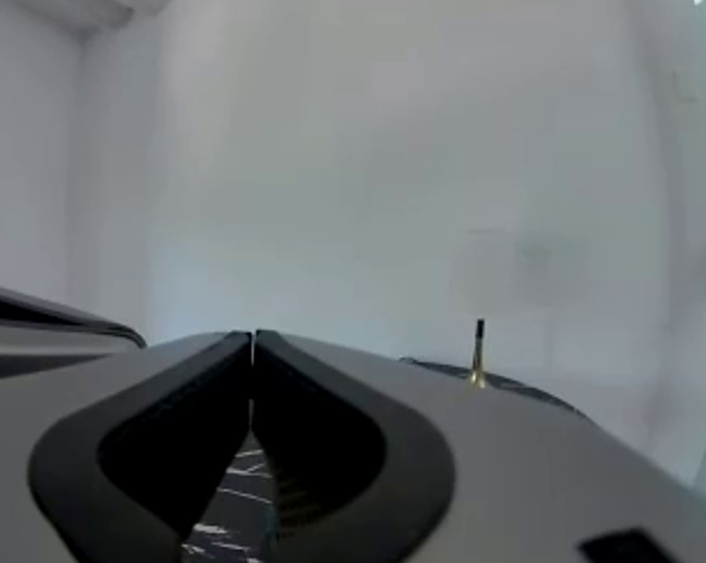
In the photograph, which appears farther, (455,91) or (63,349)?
(455,91)

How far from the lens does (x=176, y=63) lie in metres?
1.01

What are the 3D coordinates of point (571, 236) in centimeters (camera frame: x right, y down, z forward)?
(60.0, -8.9, 93.6)

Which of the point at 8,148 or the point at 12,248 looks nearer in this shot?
the point at 8,148

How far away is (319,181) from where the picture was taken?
1.01 metres

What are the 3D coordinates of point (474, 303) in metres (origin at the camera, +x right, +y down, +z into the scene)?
(0.255, 0.052, 0.773)

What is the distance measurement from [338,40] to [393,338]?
3.017 ft

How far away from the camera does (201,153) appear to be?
105.9 cm

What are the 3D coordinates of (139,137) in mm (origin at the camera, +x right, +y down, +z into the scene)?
(-819, -524, 1092)

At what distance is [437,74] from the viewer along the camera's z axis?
2.948 feet

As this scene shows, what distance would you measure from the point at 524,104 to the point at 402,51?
385 millimetres

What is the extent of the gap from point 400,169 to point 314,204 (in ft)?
0.89

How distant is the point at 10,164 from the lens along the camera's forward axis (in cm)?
92.4

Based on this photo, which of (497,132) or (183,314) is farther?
(183,314)

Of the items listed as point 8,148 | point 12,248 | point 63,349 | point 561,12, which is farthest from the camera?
point 12,248

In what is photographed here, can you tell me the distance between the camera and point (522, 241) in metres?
0.96

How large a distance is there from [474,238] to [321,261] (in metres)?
0.46

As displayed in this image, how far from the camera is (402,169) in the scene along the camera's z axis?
0.97 meters

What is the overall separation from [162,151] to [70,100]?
67.3 cm

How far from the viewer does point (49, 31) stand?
888mm

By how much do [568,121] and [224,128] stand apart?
106.2cm

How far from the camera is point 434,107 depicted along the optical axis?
920mm

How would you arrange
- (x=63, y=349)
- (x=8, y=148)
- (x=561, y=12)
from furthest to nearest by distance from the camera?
(x=8, y=148) → (x=561, y=12) → (x=63, y=349)
